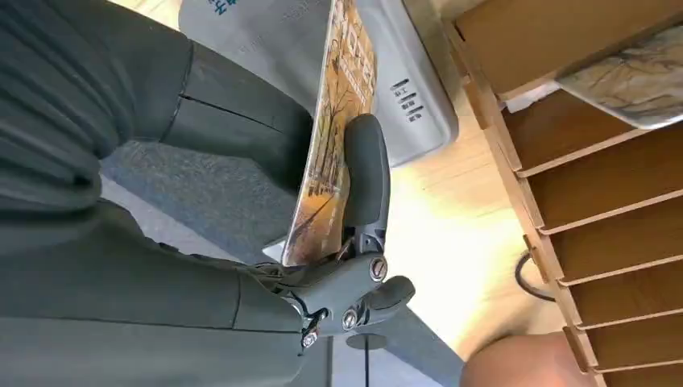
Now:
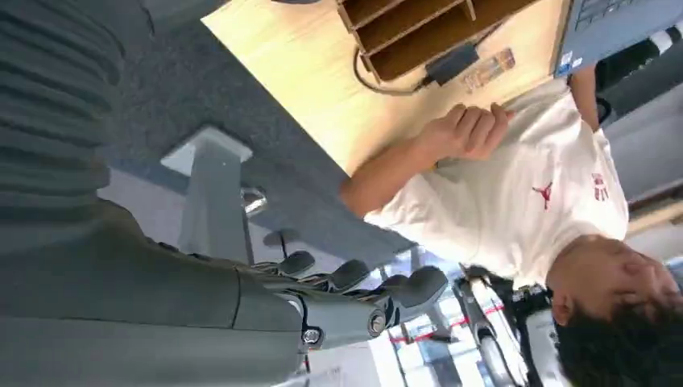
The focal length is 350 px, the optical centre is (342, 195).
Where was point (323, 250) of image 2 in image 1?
[409, 364]
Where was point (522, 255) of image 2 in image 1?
out of view
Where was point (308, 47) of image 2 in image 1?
[454, 246]
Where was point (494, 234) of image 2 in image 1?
out of view
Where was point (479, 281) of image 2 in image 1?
out of view
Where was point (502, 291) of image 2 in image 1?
out of view
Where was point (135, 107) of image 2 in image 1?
[251, 199]
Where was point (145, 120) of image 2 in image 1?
[257, 211]
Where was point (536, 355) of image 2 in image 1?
out of view
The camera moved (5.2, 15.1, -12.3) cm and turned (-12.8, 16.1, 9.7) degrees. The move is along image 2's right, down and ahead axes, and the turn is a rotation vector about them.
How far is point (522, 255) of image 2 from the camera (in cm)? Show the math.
In image 1: out of view, so can't triangulate
Depth by eye ≈ 67.8 cm
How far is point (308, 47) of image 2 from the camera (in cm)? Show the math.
In image 1: (454, 246)
Lens distortion: small
Without the rotation = (454, 246) rotated by (12.8, -16.1, -9.7) degrees = (352, 156)
Shift in y = 156 - 47 = 109 px
Pixels from centre = 156 - 195 = -39 px
Depth = (focal length * move down - pixels from centre * move ahead) / shift = (350 * 15.1 - (-39) * (-12.3)) / 109 = (5285 - 479.7) / 109 = 4805.3 / 109 = 44.1 cm
